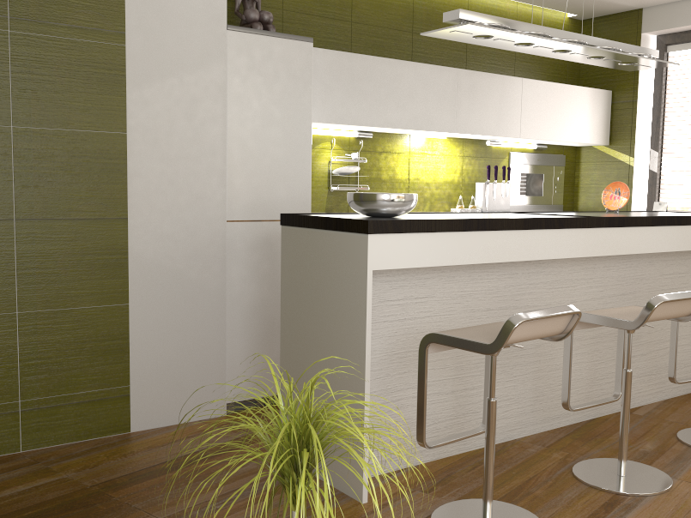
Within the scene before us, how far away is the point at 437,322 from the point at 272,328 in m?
1.18

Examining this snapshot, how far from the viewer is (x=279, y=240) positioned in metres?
4.26

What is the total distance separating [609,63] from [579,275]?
4.13 feet

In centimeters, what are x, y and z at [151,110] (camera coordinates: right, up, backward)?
(-96, 73, -377)

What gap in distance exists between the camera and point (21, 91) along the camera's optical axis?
3417mm

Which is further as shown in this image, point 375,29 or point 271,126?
point 375,29

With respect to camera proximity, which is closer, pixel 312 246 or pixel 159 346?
pixel 312 246

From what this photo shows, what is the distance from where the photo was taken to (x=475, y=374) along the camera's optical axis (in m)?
3.64

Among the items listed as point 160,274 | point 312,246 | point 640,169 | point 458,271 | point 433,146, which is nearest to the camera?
point 312,246

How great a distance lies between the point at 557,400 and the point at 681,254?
1329 mm

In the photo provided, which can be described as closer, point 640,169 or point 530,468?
point 530,468

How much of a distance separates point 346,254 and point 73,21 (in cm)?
171

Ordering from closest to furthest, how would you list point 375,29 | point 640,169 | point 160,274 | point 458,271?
point 458,271, point 160,274, point 375,29, point 640,169

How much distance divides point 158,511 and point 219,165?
1822 mm

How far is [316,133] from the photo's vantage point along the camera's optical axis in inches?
191

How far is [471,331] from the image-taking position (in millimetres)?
2783

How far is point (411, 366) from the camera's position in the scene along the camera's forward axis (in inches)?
134

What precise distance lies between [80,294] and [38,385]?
462mm

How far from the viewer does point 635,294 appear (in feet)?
14.2

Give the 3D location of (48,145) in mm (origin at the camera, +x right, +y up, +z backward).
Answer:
(-1359, 520, -3505)

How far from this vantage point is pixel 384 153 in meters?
5.23

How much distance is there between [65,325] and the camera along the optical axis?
3.62 meters

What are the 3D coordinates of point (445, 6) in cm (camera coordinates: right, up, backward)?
(72, 180, -543)
